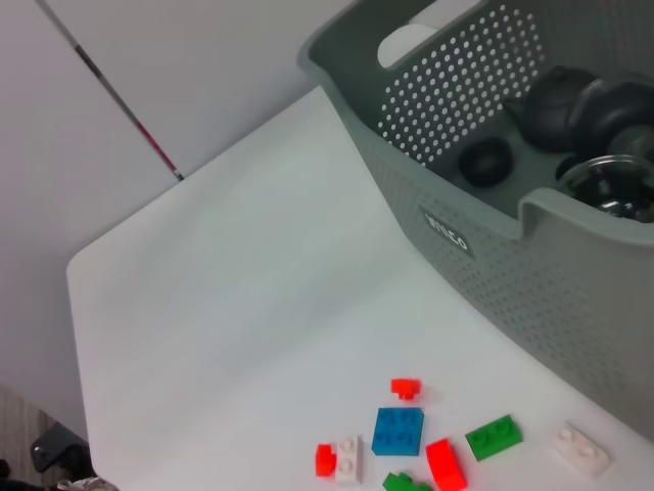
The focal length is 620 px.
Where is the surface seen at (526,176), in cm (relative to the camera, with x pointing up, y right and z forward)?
(6.4, 17.0, 54.8)

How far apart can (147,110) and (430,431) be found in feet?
1.845

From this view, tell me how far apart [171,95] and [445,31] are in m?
0.398

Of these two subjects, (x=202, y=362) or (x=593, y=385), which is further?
(x=202, y=362)

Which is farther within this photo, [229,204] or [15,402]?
[15,402]

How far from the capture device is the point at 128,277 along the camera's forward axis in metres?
0.731

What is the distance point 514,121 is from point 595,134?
0.106m

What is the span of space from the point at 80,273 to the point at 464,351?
1.777ft

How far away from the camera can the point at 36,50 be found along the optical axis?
700mm

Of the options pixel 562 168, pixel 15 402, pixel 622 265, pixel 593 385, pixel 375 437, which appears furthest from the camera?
pixel 15 402

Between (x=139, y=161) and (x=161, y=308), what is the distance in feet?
0.811

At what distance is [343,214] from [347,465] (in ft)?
0.895

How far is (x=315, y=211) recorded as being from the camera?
65.1 centimetres

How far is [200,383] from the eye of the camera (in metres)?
0.553

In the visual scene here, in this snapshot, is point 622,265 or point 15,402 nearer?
point 622,265

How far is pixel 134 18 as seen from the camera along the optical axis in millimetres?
727

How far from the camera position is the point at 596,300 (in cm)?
27.9

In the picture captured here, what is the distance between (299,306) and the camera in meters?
0.562

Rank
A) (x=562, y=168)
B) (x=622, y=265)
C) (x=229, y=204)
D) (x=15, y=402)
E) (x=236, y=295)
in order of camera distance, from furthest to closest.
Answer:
(x=15, y=402)
(x=229, y=204)
(x=236, y=295)
(x=562, y=168)
(x=622, y=265)

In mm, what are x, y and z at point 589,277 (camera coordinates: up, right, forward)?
(-12, 110, 269)

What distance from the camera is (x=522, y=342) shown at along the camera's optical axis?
40.7 centimetres

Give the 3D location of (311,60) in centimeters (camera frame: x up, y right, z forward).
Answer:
(13.5, -1.6, 44.6)

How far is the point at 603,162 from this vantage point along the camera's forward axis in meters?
0.449
